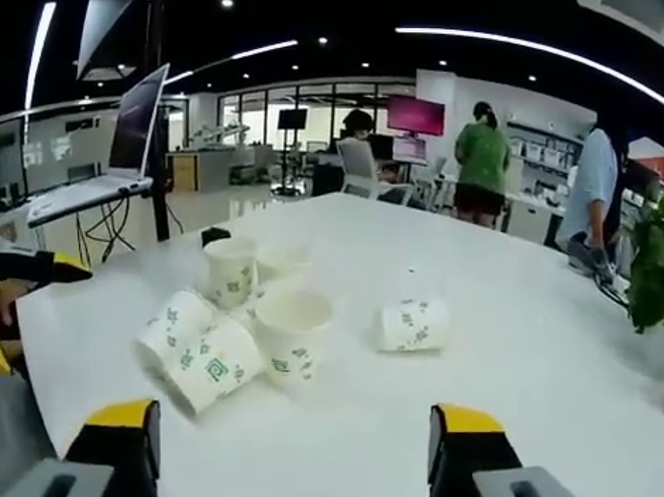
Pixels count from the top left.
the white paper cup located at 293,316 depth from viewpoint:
29.0 cm
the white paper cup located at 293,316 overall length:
9.6 cm
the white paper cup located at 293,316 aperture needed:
5.8 cm
